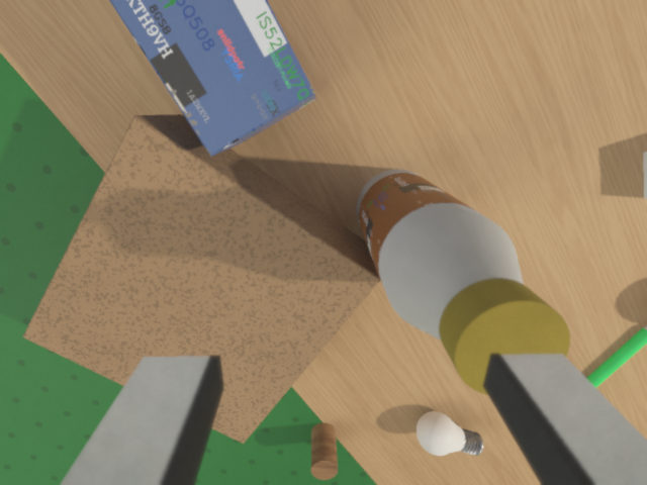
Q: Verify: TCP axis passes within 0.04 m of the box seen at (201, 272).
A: Nope.
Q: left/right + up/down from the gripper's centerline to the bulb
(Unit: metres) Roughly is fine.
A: You'd go 0.09 m right and 0.18 m down.
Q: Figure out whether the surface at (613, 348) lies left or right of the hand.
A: From what I can see, right.
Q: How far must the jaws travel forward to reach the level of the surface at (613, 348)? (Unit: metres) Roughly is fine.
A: 0.15 m in the pointing direction.
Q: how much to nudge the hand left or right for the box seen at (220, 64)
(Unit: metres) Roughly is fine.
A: 0.04 m left to line up with the box seen at (220, 64).
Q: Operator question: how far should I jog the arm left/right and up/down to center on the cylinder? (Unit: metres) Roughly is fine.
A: About 0.00 m left and 0.19 m down.
